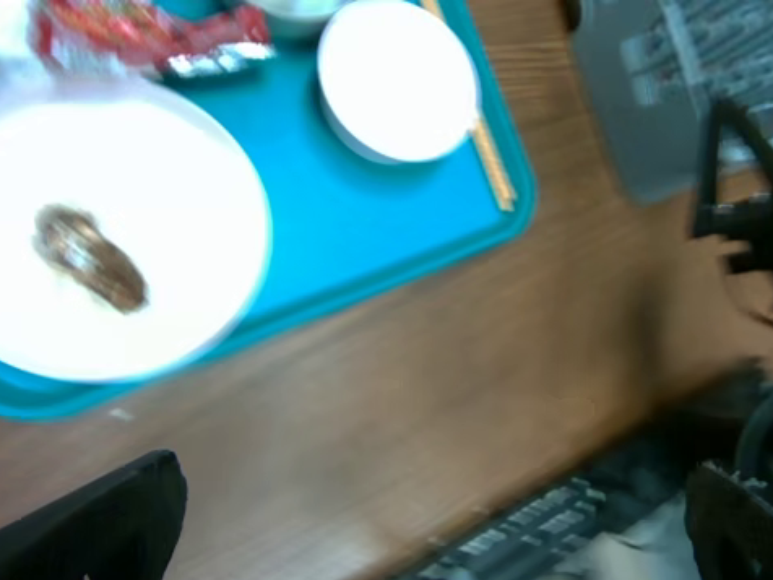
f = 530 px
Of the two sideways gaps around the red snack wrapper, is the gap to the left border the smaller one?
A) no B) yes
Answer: B)
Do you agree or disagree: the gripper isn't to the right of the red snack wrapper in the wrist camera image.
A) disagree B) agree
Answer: A)
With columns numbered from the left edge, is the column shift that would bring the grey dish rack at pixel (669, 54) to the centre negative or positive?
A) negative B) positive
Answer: A)
